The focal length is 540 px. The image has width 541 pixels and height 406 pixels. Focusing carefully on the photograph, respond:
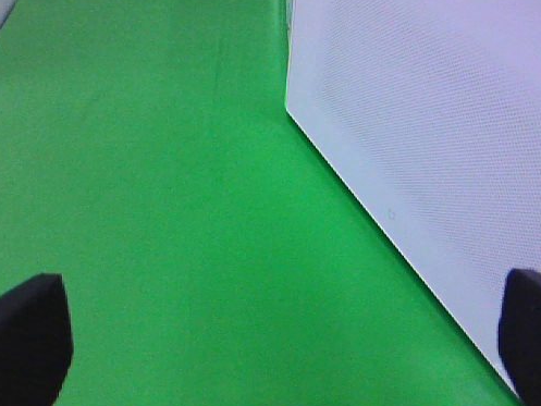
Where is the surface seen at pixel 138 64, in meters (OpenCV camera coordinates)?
(-0.148, -0.155, 0.601)

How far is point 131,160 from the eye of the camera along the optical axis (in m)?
0.508

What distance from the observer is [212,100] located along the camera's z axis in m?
0.565

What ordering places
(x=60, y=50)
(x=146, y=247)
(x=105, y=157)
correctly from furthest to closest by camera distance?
(x=60, y=50) → (x=105, y=157) → (x=146, y=247)

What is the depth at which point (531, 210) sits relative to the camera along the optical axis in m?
0.294

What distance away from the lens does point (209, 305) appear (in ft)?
1.362

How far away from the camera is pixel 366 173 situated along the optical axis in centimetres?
44.5

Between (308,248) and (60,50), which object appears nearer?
(308,248)

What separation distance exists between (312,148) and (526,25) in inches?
11.26

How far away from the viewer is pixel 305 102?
0.503 m

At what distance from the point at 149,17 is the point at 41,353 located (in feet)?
2.029

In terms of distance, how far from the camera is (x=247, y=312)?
41.2 cm

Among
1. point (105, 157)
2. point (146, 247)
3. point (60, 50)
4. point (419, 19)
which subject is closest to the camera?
point (419, 19)

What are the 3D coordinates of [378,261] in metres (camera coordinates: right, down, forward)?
(0.089, 0.048, 0.443)

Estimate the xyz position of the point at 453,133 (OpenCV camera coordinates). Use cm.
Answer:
(11.3, -4.3, 32.9)

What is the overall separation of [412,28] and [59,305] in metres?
0.281

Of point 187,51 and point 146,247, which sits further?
point 187,51

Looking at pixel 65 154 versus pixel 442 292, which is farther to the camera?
pixel 65 154

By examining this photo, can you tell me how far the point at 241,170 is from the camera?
19.84 inches

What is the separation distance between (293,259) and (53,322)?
335 millimetres

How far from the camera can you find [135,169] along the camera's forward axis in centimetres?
50.2

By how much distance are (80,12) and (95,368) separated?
0.462m

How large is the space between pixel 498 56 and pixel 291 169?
25.6 centimetres
